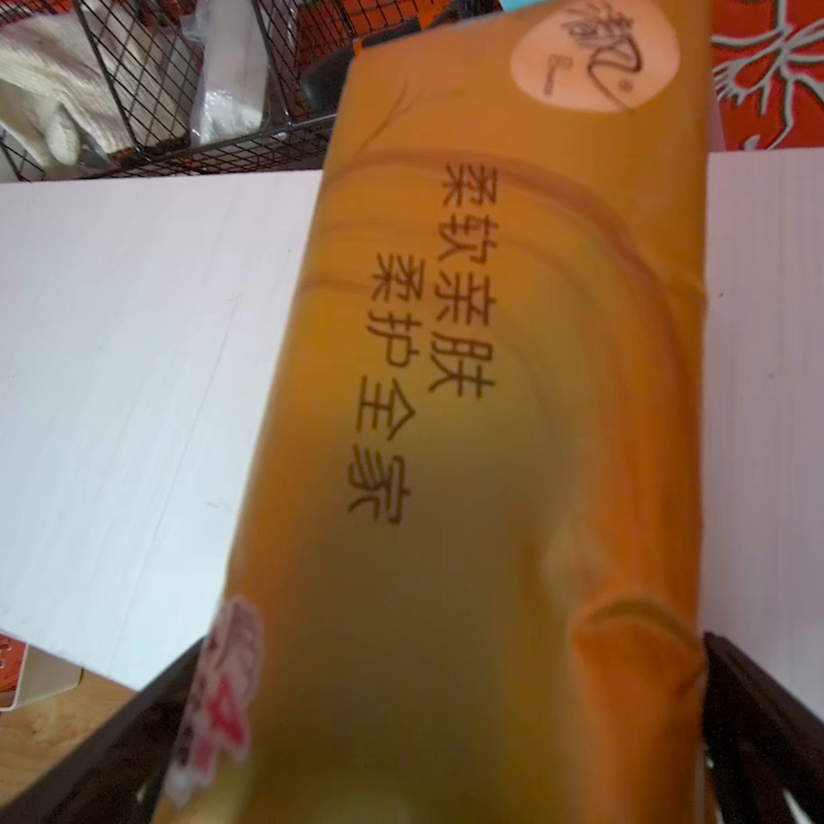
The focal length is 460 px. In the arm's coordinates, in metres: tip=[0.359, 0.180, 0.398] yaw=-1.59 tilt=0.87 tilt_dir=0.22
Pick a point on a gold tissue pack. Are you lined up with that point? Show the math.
Gold tissue pack: at (490, 358)
Going straight down, the gripper lands at: (509, 648)
Gap right in the picture ≈ 0.013 m, ignoring height (the point only appears left of the landing spot because of the viewpoint)
Gap up in the picture ≈ 0.045 m
Picture right, in the arm's axes = (cos(yaw), sin(yaw)) = (cos(-1.59), sin(-1.59)) = (-0.019, -1.000)
Picture up, in the arm's axes = (-sin(yaw), cos(yaw)) = (1.000, -0.019)
Move = gap right * picture right + gap up * picture up = 0.013 * (-0.019, -1.000) + 0.045 * (1.000, -0.019) = (0.045, -0.014) m
New position = tip + move = (0.359, 0.180) + (0.045, -0.014) = (0.404, 0.166) m
Length of the move = sqrt(0.045^2 + (-0.014)^2) = 0.047 m
Lined up (within 0.02 m)? 0.047 >= 0.02, so no
